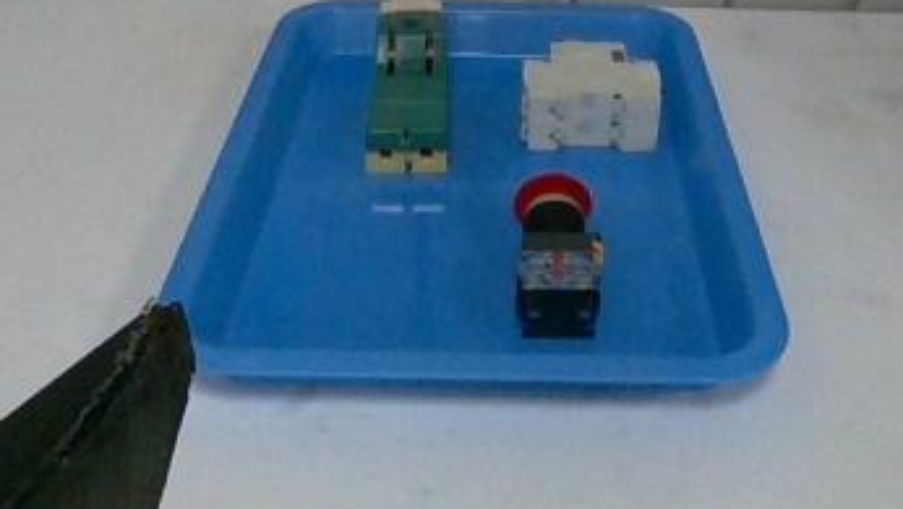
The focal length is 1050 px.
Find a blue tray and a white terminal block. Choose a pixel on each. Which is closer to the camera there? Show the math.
Blue tray: pixel (319, 267), depth ~ 49.7 cm
White terminal block: pixel (591, 97), depth ~ 57.5 cm
Compare the depths: 49.7 < 57.5
Closer to the camera: blue tray
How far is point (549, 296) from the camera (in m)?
0.44
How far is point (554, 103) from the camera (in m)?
0.58
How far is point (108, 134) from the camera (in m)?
0.60
